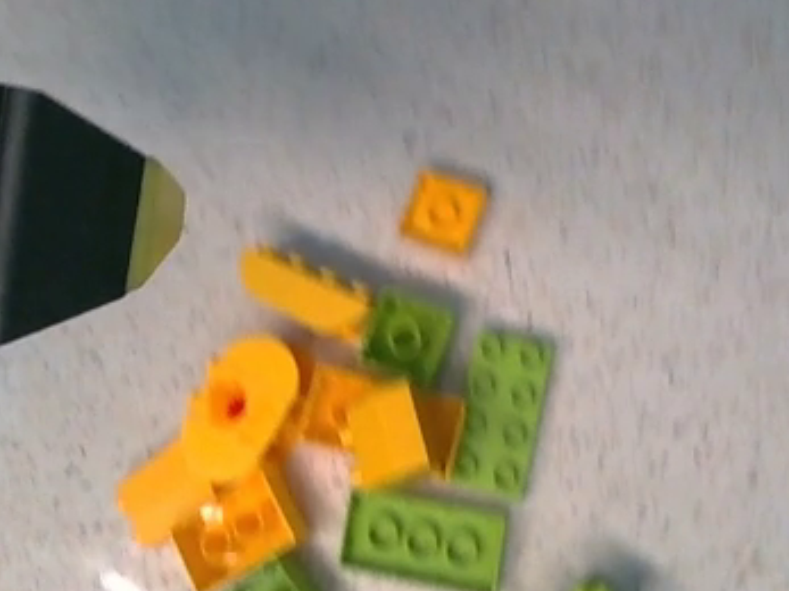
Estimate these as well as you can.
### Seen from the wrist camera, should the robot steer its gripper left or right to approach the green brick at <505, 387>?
Right

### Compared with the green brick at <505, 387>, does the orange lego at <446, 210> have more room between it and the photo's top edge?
No

